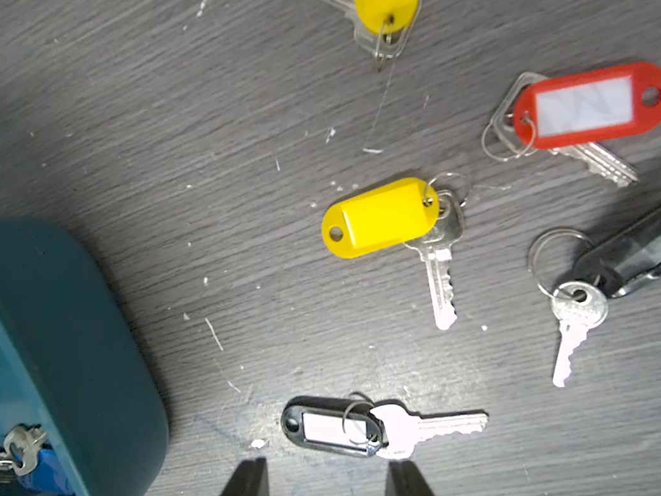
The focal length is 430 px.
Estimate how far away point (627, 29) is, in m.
0.14
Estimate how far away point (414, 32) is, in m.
0.16
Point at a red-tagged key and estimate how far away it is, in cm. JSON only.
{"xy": [612, 103], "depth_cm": 14.4}
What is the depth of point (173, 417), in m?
0.22
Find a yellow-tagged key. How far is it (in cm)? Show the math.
Location: (384, 216)
Endpoints: (323, 238), (436, 199)
Apparent size = √((436 - 323)² + (238 - 199)²) = 120 px
Real size ≈ 4.9 cm
Depth = focal length × real size / apparent size = 430 × 4.9 / 120 = 17.6 cm
